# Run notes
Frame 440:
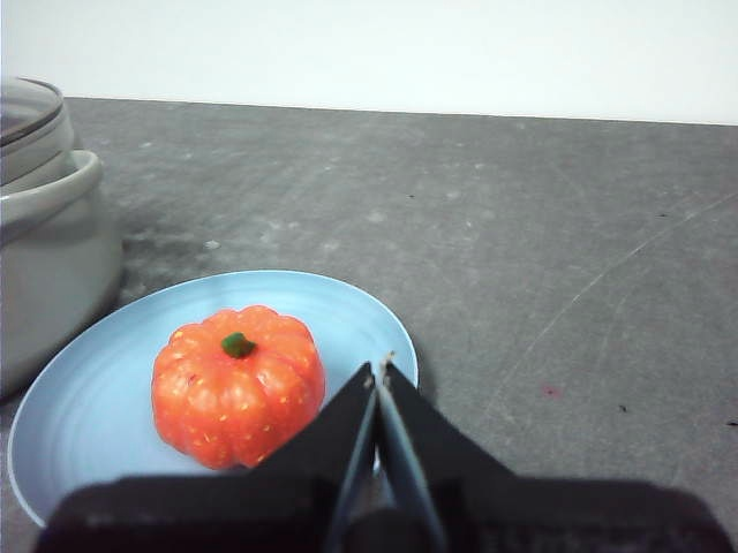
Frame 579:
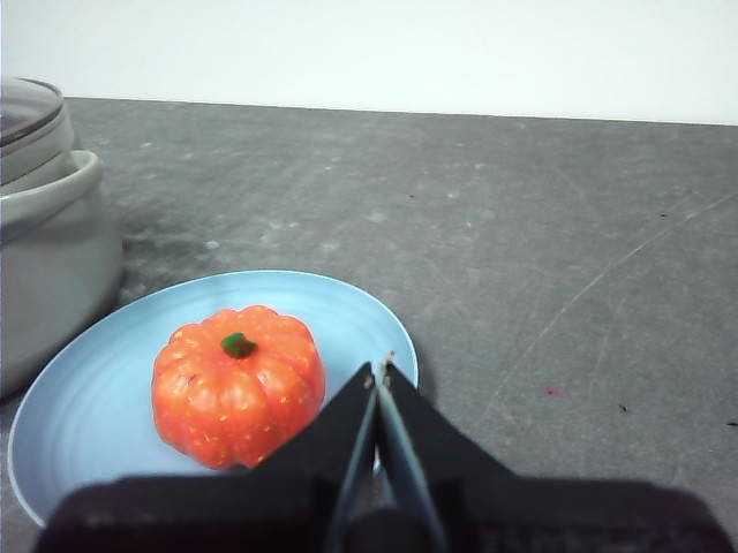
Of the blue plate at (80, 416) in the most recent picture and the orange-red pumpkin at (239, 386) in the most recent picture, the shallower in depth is the orange-red pumpkin.
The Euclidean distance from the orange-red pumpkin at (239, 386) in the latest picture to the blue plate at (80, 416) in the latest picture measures 11.5 cm.
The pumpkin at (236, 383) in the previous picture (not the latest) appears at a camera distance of 22.4 cm.
